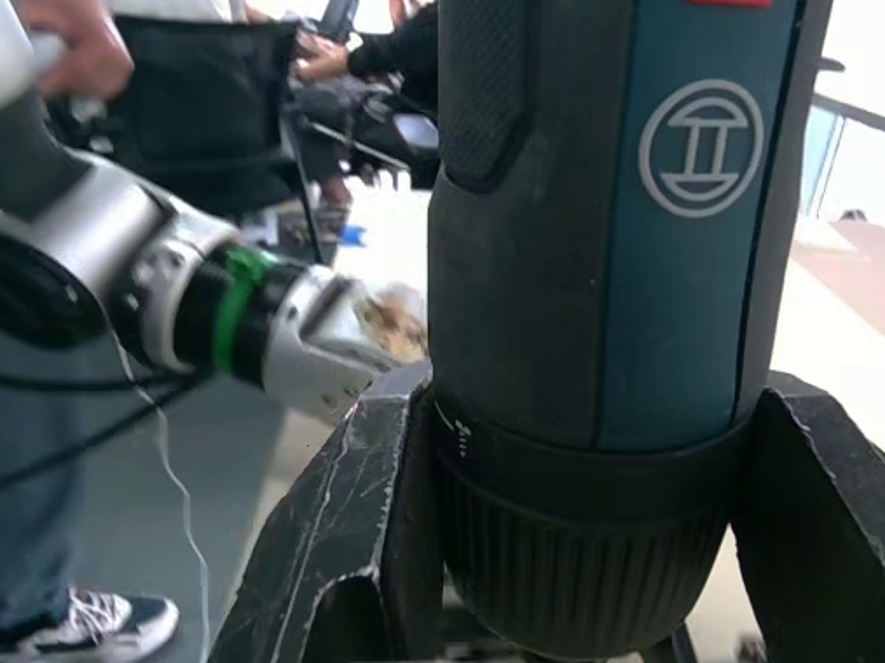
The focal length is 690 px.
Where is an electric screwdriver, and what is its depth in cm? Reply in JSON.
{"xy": [631, 32], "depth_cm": 5.7}
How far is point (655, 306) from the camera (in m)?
0.06
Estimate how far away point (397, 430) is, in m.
0.07
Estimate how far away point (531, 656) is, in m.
0.09
